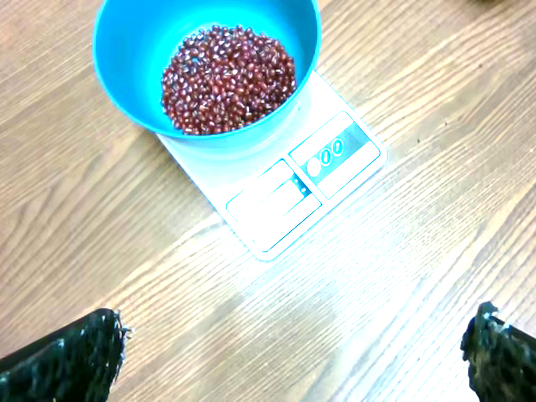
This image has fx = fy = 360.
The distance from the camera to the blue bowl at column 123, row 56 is 30.1 centimeters.
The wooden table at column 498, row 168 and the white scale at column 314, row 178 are 17.9 centimeters apart.
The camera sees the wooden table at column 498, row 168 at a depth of 32.8 centimeters.
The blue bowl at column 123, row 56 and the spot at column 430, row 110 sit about 28.2 centimeters from each other.
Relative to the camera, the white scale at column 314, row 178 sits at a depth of 32.6 centimeters.
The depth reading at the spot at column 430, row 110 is 34.8 centimeters.
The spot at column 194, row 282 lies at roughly 33.4 centimeters from the camera.
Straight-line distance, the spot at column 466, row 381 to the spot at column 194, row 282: 25.0 centimeters.
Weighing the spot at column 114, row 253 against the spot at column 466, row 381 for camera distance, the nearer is the spot at column 466, row 381.
